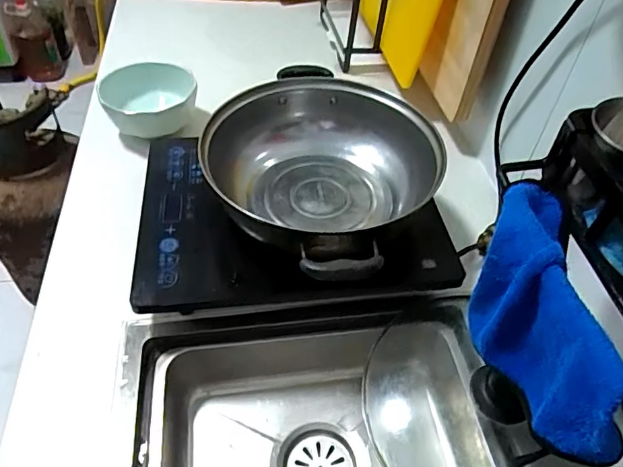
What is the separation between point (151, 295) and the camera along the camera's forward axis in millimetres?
519

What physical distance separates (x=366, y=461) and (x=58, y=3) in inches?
95.68

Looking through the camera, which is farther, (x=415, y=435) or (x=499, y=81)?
(x=499, y=81)

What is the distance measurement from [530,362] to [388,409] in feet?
1.00

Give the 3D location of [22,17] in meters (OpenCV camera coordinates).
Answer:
(-1.188, -0.890, 2.075)

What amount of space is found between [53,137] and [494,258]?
3.744ft

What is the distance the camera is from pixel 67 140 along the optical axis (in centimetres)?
125.3

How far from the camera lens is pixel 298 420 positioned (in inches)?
22.99

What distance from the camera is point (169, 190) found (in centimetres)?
62.5

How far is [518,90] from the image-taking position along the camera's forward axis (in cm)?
65.6

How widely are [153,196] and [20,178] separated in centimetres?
66.4

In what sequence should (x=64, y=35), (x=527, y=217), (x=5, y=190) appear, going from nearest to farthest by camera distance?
(x=527, y=217) < (x=5, y=190) < (x=64, y=35)

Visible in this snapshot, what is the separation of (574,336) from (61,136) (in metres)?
1.22

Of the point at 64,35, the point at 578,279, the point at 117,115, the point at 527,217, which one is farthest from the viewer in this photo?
the point at 64,35

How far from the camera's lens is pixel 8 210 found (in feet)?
3.67

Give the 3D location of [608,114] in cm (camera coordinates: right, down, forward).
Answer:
(22.7, -9.1, 38.4)

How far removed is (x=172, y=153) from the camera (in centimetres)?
66.7

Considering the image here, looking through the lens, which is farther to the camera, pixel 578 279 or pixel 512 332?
pixel 578 279

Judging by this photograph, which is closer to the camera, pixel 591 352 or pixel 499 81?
pixel 591 352

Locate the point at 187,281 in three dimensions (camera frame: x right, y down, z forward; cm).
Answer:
(-12.9, 5.0, 52.5)

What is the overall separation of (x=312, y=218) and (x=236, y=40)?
78.0 cm

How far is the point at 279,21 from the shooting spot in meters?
1.19

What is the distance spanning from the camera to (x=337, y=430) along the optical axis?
575 millimetres
